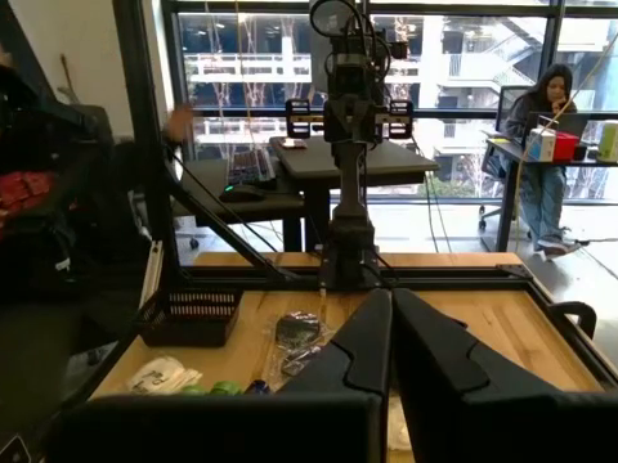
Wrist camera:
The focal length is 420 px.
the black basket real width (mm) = 158
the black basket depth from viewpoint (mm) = 649
